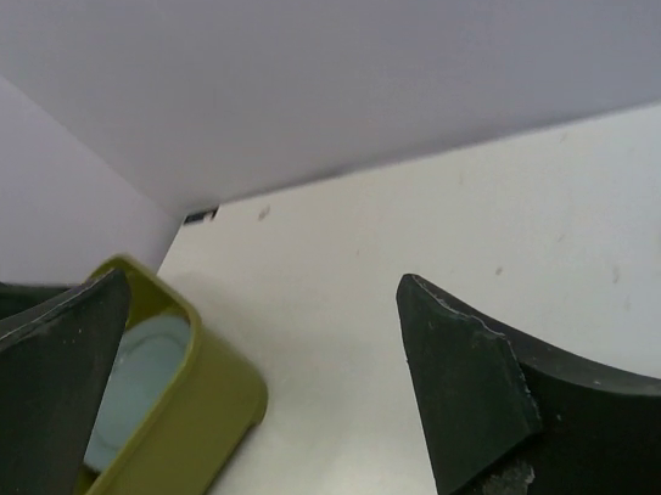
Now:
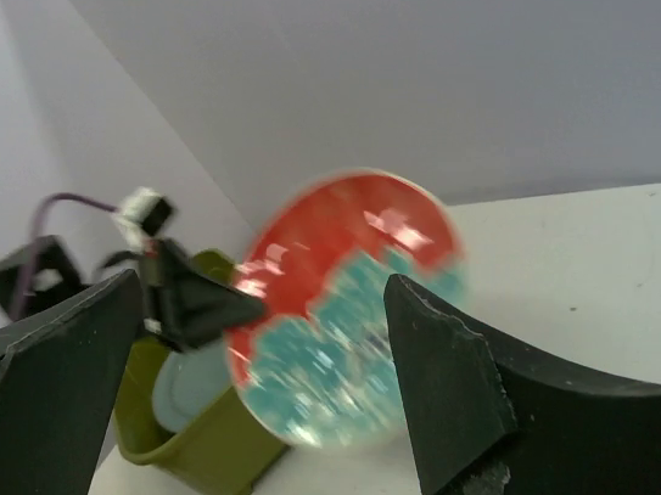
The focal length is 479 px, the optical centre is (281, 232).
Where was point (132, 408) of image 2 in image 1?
hidden
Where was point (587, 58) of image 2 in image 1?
[484, 1]
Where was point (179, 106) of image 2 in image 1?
[61, 97]
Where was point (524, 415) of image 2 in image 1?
on the gripper
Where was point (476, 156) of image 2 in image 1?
[386, 116]
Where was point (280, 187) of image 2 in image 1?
[191, 172]
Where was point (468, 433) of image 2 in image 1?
on the gripper
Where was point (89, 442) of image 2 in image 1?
on the gripper
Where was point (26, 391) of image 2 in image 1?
on the gripper
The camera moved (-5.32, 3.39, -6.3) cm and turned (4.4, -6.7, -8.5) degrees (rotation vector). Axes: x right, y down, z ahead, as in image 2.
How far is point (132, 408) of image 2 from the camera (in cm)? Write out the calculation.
In image 1: hidden, so can't triangulate
Depth ≈ 72.0 cm
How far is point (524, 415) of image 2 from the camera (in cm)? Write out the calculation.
In image 1: it moves with the camera, so can't triangulate
Depth ≈ 6.6 cm
